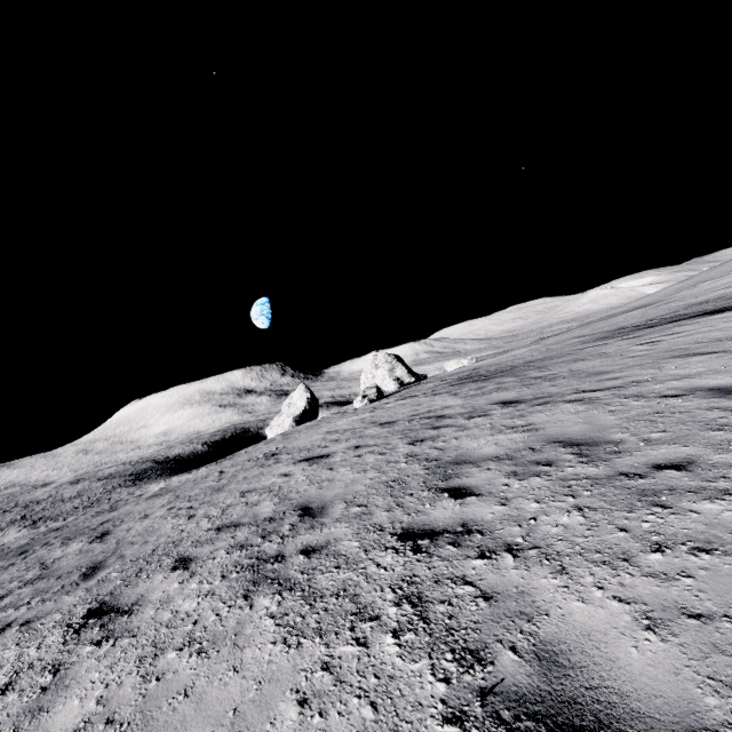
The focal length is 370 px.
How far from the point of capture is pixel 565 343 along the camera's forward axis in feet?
68.6

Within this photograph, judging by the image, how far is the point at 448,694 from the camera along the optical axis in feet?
7.16

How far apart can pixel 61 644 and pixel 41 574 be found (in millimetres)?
4448

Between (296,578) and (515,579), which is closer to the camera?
(515,579)

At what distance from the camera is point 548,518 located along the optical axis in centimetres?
361

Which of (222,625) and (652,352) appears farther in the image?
(652,352)

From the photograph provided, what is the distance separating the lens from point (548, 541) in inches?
129

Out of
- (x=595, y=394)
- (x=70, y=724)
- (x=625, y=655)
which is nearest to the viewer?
(x=625, y=655)

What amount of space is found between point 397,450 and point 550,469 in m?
3.67

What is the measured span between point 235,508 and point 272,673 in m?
5.26

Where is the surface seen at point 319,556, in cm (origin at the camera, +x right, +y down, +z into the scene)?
(-53, 219, 421)

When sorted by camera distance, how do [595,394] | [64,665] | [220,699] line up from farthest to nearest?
[595,394] > [64,665] > [220,699]

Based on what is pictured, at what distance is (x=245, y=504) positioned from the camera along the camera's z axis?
7.54m

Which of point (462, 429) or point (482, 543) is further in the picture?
point (462, 429)

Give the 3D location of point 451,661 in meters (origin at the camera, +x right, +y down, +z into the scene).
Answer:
(0.56, 1.93, 2.39)

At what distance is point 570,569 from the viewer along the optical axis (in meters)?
2.88

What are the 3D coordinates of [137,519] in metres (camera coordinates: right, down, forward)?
(-6.13, 4.13, 9.83)

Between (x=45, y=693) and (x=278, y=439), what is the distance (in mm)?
16910

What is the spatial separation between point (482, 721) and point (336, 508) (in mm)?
3728

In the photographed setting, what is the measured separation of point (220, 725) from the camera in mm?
2418

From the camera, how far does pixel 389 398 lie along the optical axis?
81.1ft

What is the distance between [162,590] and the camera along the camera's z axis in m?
4.60

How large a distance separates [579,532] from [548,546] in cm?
33
